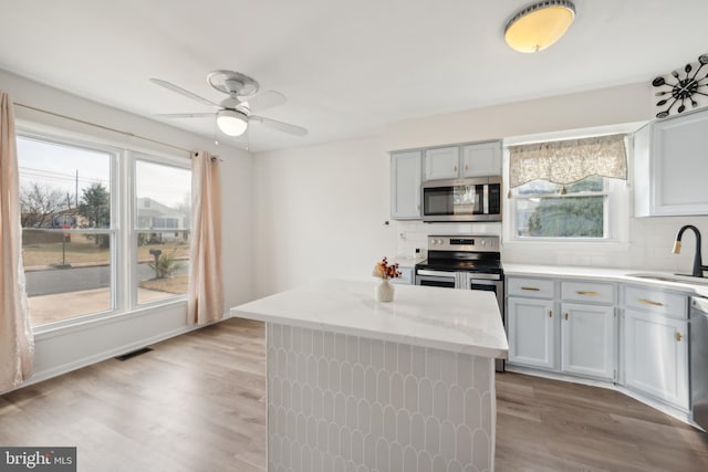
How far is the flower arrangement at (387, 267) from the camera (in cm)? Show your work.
Edge pixels: (372, 273), (401, 273)
Actual span ≈ 15.2 cm
Apparent span = 401 - 372 = 29 px
Focal length ≈ 290 px
Depth = focal length · actual span / apparent span = 290 · 15.2 / 29 = 152.0 cm
